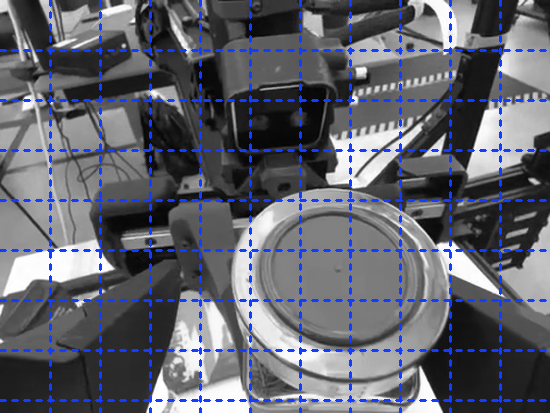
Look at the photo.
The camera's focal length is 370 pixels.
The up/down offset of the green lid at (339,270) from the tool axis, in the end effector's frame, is 1.9 centimetres up.
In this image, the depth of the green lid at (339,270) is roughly 7.3 centimetres.
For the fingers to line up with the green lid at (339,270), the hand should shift 0.6 centimetres to the right.
